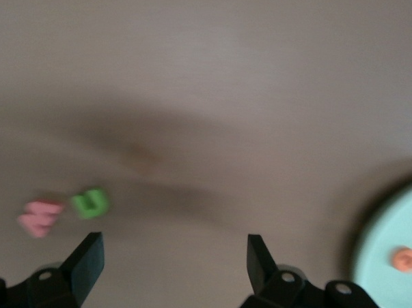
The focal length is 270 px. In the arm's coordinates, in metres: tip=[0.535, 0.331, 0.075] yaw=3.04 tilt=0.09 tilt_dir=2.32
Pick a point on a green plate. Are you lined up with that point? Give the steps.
Green plate: at (389, 253)
Where the gripper would land: (176, 194)
Gap right in the image ≈ 0.215 m
Gap up in the image ≈ -0.070 m
Image right, in the arm's axes = (cos(yaw), sin(yaw)) = (cos(3.04), sin(3.04)) = (-0.995, 0.101)
Image up, in the arm's axes = (-sin(yaw), cos(yaw)) = (-0.101, -0.995)
Move = gap right * image right + gap up * image up = 0.215 * (-0.995, 0.101) + (-0.070) * (-0.101, -0.995) = (-0.207, 0.091) m
Target = tip + move = (0.535, 0.331) + (-0.207, 0.091) = (0.328, 0.422) m
Length of the move = sqrt((-0.207)^2 + 0.091^2) = 0.226 m
Lined up (within 0.02 m)? 0.226 >= 0.02, so no
